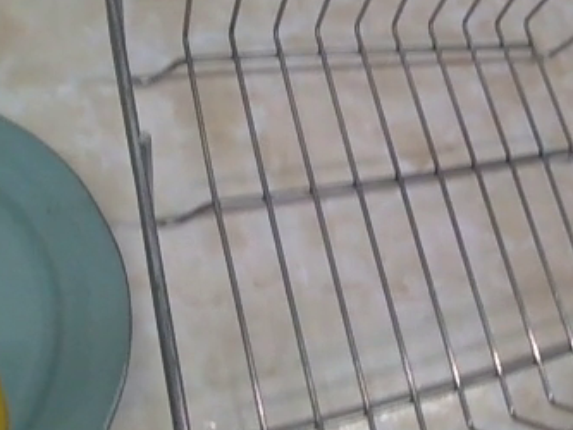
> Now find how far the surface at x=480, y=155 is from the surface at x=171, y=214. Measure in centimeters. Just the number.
19.6
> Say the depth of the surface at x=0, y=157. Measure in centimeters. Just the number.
32.2
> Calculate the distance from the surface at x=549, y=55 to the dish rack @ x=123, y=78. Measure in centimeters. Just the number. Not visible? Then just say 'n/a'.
32.9
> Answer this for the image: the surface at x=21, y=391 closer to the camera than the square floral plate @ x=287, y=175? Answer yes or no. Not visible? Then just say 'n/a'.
n/a
